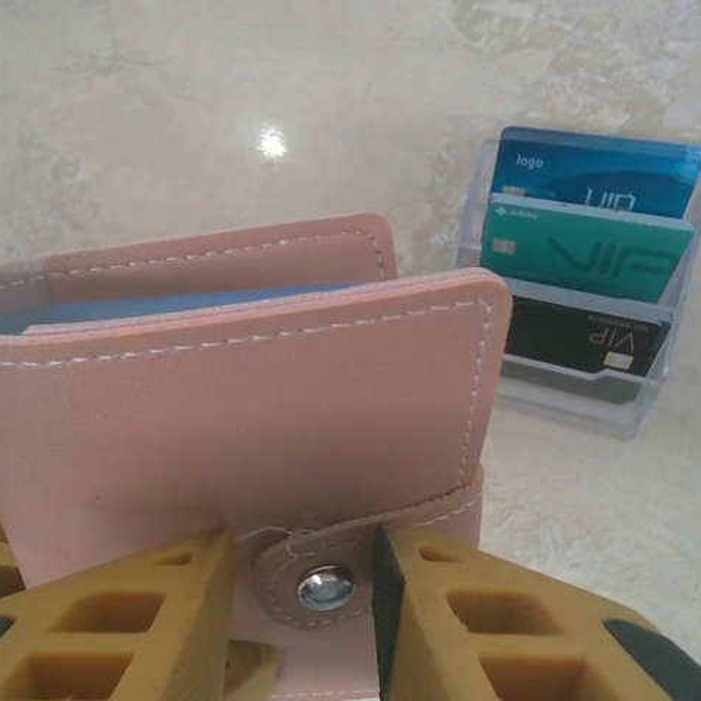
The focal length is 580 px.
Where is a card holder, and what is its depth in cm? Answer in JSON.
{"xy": [298, 422], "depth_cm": 7.8}
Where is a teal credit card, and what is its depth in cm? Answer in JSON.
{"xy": [574, 247], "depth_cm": 27.1}
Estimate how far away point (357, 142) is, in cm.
38.1
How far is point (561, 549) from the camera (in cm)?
28.0
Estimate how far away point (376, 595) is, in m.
0.09
